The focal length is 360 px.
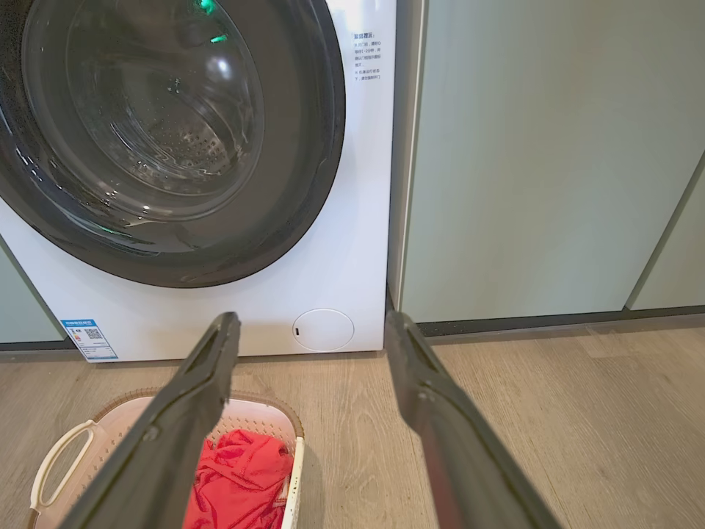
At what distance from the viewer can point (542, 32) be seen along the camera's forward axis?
0.439 metres

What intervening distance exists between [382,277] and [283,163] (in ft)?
0.830

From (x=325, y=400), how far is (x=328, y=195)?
1.195 ft

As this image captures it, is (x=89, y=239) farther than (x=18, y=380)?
No

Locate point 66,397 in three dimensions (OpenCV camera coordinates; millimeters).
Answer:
(-558, 261, 634)

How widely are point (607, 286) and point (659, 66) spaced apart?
0.357 m

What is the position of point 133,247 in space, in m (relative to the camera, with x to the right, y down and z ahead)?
(-0.323, -0.024, 0.496)

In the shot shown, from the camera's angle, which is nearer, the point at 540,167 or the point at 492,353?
the point at 540,167

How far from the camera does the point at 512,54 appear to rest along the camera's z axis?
1.472ft

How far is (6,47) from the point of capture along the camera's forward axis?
0.346 m

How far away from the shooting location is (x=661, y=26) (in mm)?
451

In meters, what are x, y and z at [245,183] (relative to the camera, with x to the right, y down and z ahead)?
(-0.144, -0.109, 0.471)

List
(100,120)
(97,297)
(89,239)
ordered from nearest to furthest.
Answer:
1. (100,120)
2. (89,239)
3. (97,297)

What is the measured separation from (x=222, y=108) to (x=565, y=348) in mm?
742

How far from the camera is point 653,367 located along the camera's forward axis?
70.4 centimetres

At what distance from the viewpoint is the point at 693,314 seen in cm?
75.8

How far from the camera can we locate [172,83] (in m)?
0.415

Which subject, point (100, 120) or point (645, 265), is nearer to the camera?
point (100, 120)

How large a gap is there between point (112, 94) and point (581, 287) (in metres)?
0.790

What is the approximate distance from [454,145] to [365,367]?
42.4 cm

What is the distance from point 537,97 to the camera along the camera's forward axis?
0.482 metres

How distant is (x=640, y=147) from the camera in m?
0.541

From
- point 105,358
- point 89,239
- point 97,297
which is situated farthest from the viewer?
point 105,358
